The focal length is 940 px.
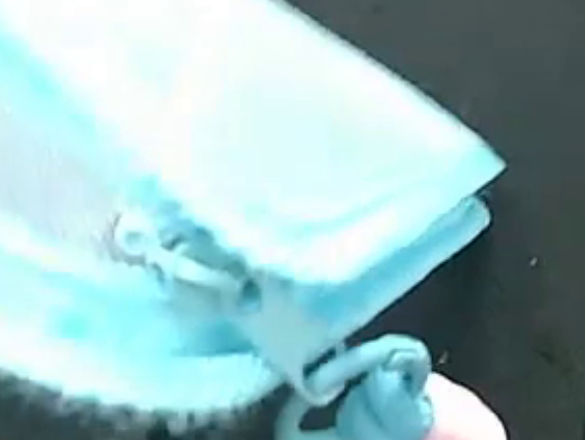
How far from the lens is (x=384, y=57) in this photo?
306 mm

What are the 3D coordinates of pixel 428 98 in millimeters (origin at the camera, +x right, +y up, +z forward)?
(43, 39, 298)

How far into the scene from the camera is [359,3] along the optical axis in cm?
31.8

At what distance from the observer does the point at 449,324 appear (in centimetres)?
25.4

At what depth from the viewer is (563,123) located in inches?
11.80

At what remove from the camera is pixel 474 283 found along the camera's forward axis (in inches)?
10.31

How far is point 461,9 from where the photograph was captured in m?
0.323

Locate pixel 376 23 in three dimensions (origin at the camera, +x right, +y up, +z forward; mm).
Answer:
(28, 65, 314)

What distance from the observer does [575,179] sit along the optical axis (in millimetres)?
288

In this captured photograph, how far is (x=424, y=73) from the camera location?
304mm

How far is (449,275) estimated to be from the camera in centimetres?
26.2
